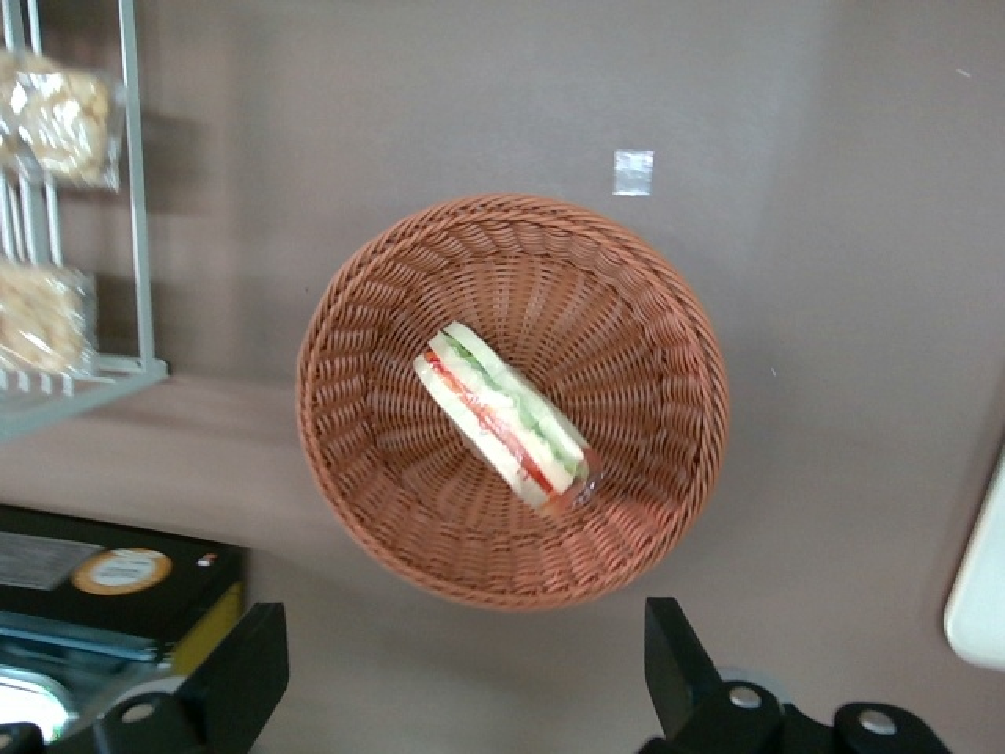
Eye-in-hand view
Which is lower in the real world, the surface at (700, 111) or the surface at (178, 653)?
the surface at (700, 111)
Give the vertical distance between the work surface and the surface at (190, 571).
2 inches
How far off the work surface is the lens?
18 inches
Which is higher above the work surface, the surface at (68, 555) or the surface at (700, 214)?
the surface at (68, 555)
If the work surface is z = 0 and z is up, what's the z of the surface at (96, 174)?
3 inches
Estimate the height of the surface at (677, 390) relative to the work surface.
1 inch
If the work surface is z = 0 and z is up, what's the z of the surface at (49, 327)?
5 inches
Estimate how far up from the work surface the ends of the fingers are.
12 inches
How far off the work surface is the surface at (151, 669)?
5 inches
